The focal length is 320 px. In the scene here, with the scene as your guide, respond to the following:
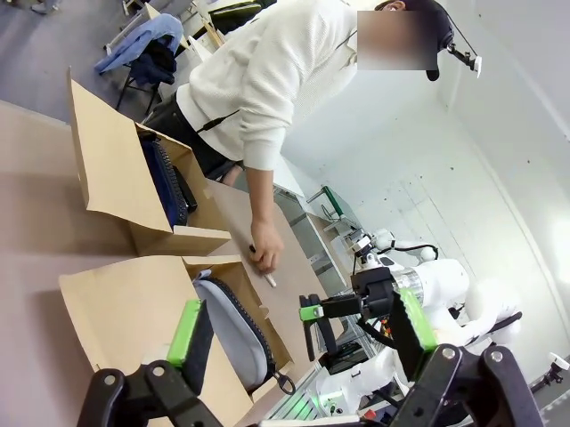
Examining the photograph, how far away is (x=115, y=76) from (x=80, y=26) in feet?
2.223

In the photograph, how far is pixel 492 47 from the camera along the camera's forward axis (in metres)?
2.138

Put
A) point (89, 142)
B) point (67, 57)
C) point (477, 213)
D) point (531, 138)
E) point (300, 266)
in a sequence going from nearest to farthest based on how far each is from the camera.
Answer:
point (89, 142) → point (300, 266) → point (67, 57) → point (531, 138) → point (477, 213)

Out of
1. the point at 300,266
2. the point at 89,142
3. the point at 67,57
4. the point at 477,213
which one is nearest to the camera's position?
the point at 89,142

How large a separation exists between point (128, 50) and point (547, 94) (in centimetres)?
320.2

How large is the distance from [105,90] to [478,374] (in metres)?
2.607

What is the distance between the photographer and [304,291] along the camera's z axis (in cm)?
107.8

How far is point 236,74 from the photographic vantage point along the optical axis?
77.5 cm

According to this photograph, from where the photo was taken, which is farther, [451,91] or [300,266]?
[451,91]

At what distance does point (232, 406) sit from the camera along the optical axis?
1.211 feet

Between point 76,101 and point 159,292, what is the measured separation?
0.874ft

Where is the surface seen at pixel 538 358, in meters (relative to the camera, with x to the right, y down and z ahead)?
(2.680, 1.489, 2.411)

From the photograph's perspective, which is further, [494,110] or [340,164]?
[340,164]

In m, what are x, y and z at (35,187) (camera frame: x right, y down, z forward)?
(-0.362, -0.045, 0.368)

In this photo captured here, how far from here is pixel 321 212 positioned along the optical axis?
8.200ft

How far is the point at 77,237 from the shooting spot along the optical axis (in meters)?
0.405

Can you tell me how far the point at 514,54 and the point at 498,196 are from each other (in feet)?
4.954

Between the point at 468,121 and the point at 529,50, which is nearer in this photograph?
the point at 529,50

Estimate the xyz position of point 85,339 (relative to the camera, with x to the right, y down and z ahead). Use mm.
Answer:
(-206, 126, 274)

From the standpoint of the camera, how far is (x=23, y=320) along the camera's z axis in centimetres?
26.5

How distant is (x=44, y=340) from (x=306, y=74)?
2.546 feet

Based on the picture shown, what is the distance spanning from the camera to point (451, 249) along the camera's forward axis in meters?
2.993

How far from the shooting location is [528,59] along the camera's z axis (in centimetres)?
182.8
